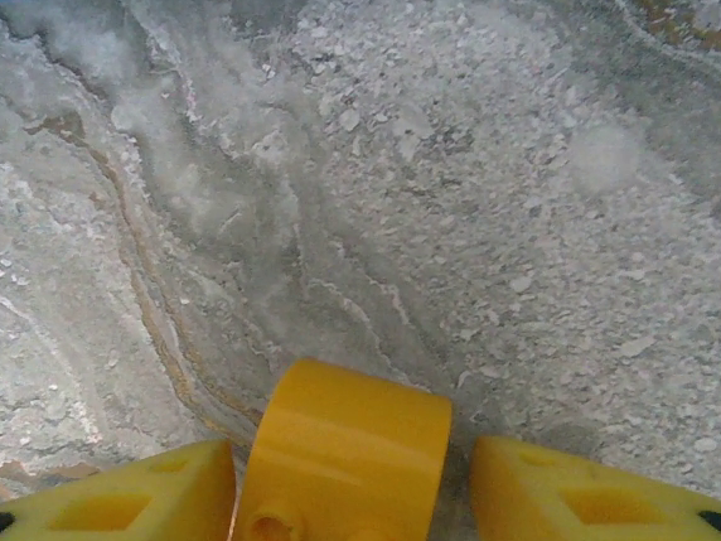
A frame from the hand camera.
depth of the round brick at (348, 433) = 8 centimeters
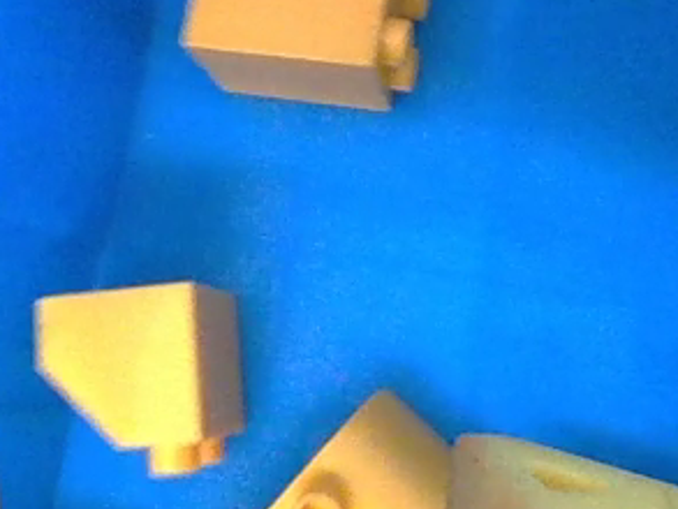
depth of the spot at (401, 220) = 19 centimeters
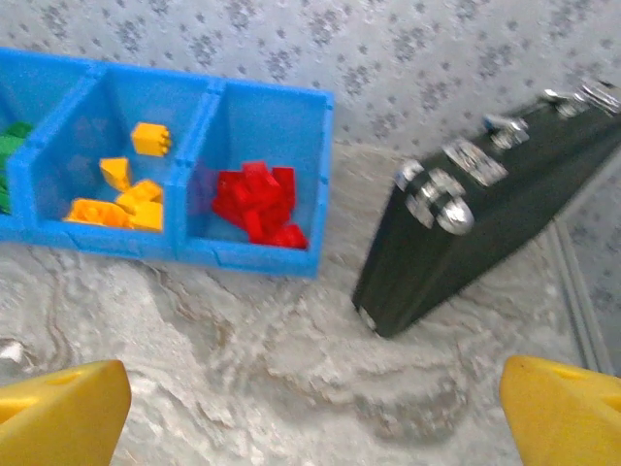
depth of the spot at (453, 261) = 30 centimeters
